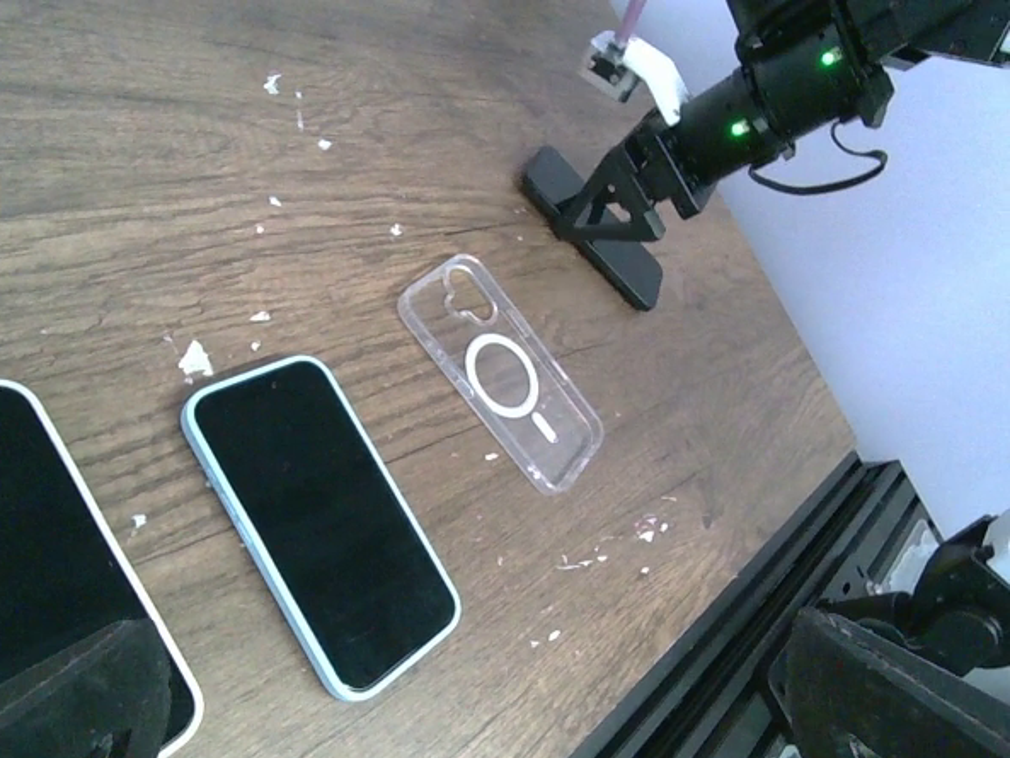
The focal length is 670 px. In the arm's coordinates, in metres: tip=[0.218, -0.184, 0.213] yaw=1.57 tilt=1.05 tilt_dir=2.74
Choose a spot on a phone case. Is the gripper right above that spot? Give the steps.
Phone case: at (489, 353)
Where the gripper would land: (161, 726)
Error right in the picture ~ 0.150 m
Error up in the picture ~ 0.217 m
Picture right, in the arm's axes = (cos(yaw), sin(yaw)) = (cos(1.57), sin(1.57)) = (0.001, 1.000)
Picture up, in the arm's axes = (-sin(yaw), cos(yaw)) = (-1.000, 0.001)
Move = error right * picture right + error up * picture up = 0.150 * (0.001, 1.000) + 0.217 * (-1.000, 0.001) = (-0.217, 0.150) m
Target = tip + move = (0.218, -0.184) + (-0.217, 0.150) = (0.001, -0.034) m
Length of the move = sqrt((-0.217)**2 + 0.150**2) = 0.264 m
Lined up (within 0.02 m)? 0.264 >= 0.02, so no
